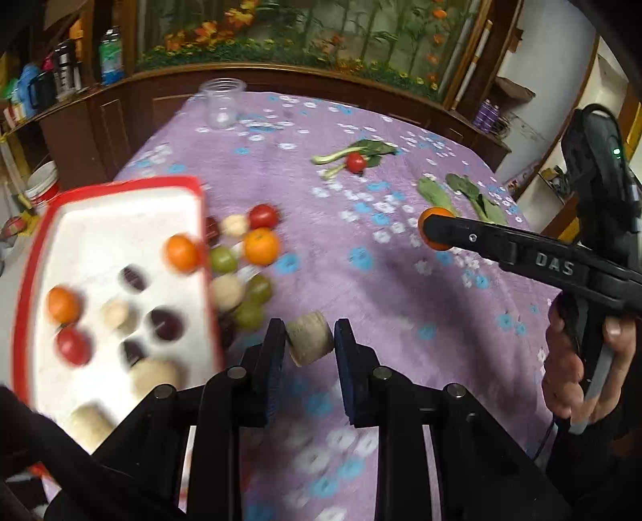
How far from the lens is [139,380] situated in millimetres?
121

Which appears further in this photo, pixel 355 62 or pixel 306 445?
pixel 355 62

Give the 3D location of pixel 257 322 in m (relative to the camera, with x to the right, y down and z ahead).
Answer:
(-0.040, 0.047, 0.188)

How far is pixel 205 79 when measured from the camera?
0.869 m

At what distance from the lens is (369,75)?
100.9 centimetres

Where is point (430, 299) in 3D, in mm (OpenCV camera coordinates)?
(135, 41, 249)

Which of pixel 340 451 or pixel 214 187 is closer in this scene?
pixel 340 451

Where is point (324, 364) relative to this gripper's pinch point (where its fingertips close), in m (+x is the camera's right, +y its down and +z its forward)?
(0.013, 0.048, 0.060)

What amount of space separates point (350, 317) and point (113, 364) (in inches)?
8.38

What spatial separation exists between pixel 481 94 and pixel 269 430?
6.123 ft

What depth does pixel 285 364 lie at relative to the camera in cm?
18.5

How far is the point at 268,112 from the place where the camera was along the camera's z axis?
1.505ft

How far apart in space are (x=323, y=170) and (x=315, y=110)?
0.270 metres

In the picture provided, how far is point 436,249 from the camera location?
0.546 ft

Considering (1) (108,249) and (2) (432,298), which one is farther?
(2) (432,298)

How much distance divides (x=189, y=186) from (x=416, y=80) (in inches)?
57.36

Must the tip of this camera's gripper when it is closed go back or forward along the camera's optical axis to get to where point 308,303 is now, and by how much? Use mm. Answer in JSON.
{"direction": "forward", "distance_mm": 90}

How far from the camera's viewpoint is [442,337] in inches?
8.80

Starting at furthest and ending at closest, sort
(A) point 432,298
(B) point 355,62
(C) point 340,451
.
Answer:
(B) point 355,62 → (A) point 432,298 → (C) point 340,451

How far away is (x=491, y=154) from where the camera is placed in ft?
3.981

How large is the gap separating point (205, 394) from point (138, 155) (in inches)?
16.05

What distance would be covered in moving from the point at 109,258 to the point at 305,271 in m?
0.202

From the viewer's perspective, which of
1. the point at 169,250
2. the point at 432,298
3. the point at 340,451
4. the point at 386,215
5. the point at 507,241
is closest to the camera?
the point at 507,241

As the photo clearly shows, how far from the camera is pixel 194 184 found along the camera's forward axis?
0.247 metres

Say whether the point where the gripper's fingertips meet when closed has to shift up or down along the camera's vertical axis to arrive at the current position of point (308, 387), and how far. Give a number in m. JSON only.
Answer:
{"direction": "down", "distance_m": 0.063}

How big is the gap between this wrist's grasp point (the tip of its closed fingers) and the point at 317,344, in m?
0.012

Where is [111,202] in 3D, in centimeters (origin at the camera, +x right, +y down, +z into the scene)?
(-23.0, -7.1, 21.5)
